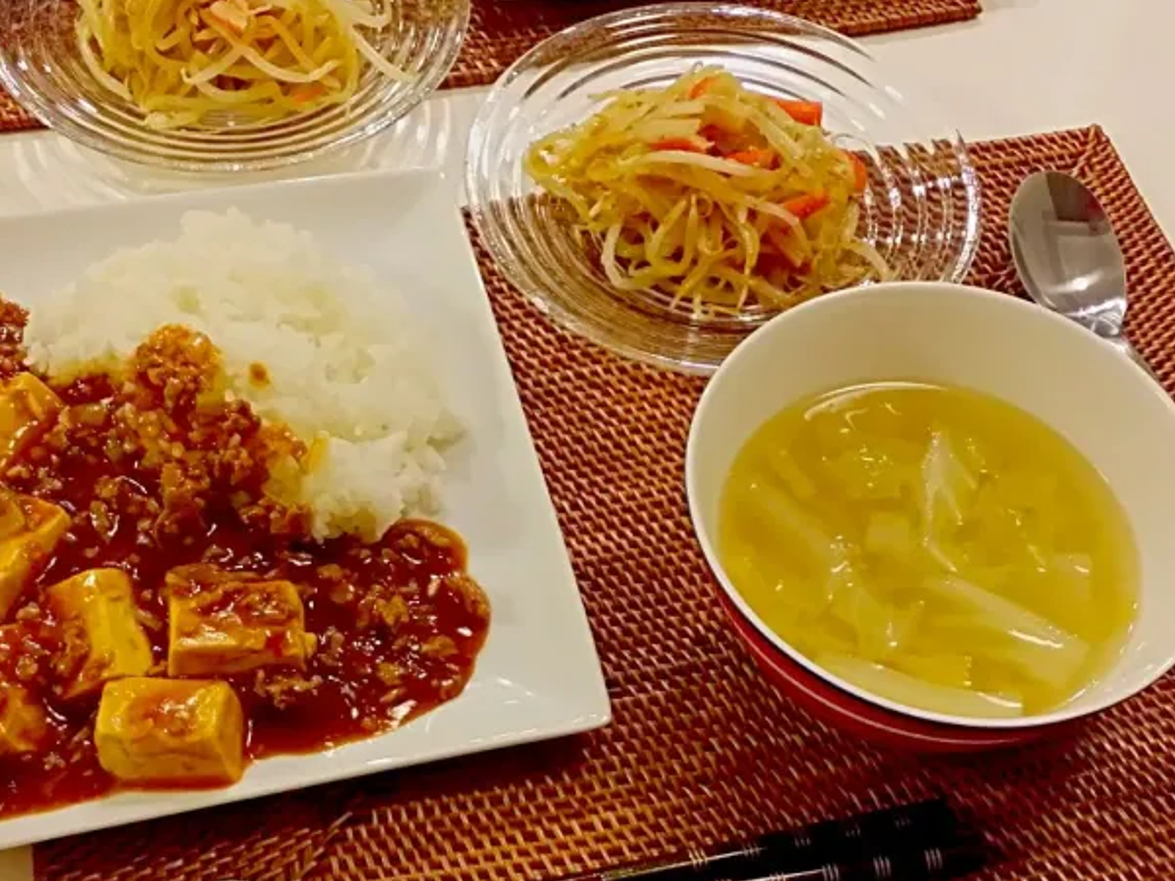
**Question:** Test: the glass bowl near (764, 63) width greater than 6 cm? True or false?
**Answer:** true

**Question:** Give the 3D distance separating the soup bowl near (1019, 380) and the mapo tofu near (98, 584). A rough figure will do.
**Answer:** around 23 cm

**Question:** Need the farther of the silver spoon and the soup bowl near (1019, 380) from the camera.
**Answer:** the silver spoon

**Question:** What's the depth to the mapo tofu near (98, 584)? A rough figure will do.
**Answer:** around 47 cm

